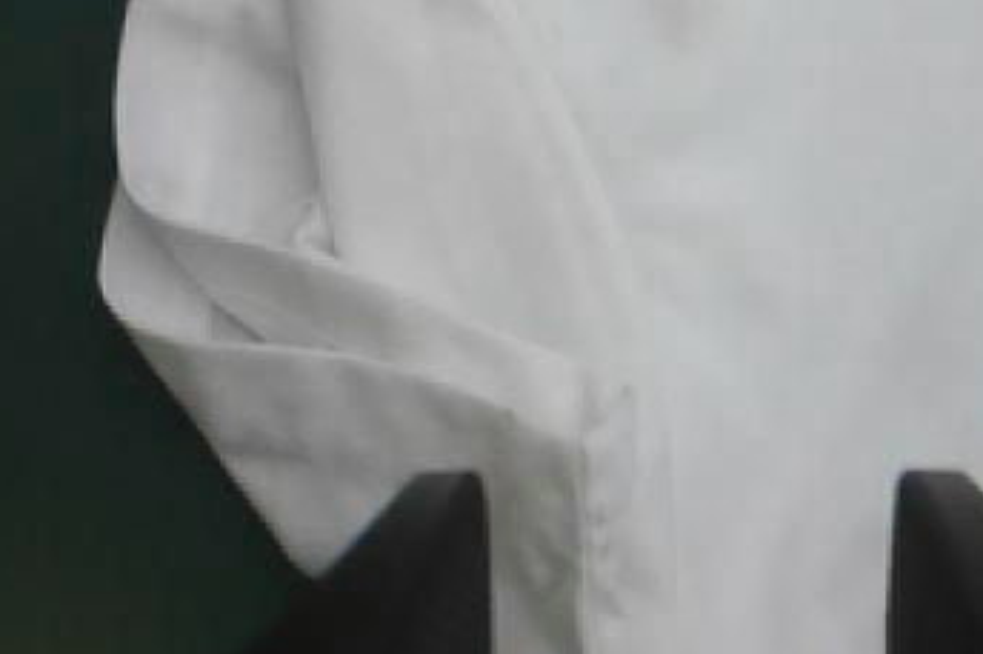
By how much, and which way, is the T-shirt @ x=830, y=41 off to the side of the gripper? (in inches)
Right 1.2in.
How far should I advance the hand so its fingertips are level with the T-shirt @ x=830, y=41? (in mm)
Around 193mm.
